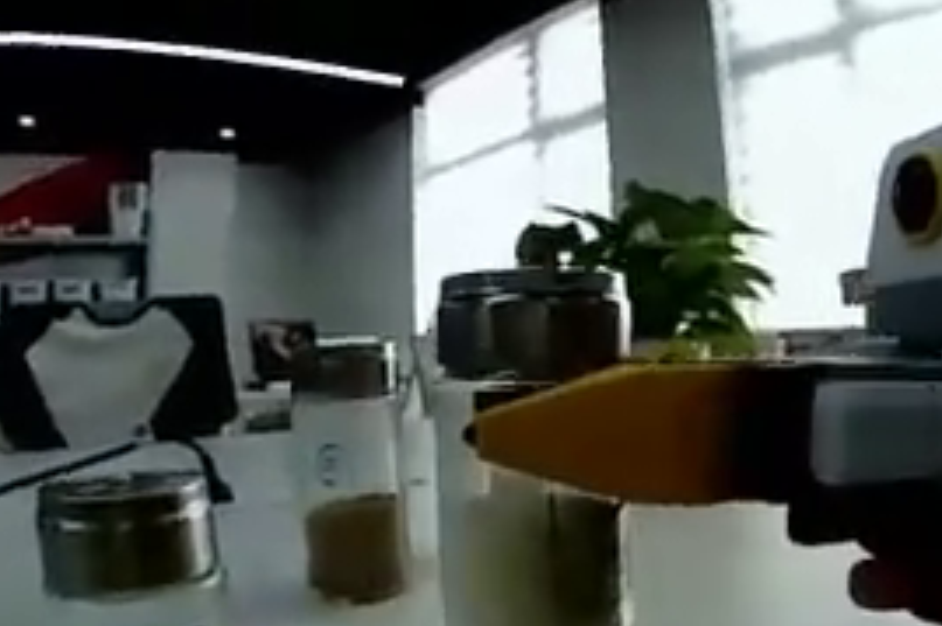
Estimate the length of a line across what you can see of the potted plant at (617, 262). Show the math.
True size ≈ 36.4 cm
Endpoints: (520, 243), (757, 290)
Apparent size = √((757 - 520)² + (290 - 243)²) = 242 px
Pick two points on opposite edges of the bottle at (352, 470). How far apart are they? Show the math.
True size ≈ 4.9 cm
Endpoints: (298, 473), (399, 468)
Apparent size = √((399 - 298)² + (473 - 468)²) = 101 px
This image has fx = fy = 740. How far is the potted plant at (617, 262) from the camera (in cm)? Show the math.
Distance = focal length × true size / apparent size = 740 × 36.4 / 242 = 111.3 cm
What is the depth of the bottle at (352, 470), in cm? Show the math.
Distance = focal length × true size / apparent size = 740 × 4.9 / 101 = 35.9 cm
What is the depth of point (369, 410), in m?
0.333
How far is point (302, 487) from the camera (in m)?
0.335
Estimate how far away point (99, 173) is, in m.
4.386
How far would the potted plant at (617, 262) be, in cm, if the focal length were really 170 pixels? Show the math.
Distance = focal length × true size / apparent size = 170 × 36.4 / 242 = 25.6 cm
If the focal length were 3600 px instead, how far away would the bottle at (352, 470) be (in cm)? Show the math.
Distance = focal length × true size / apparent size = 3600 × 4.9 / 101 = 174.7 cm
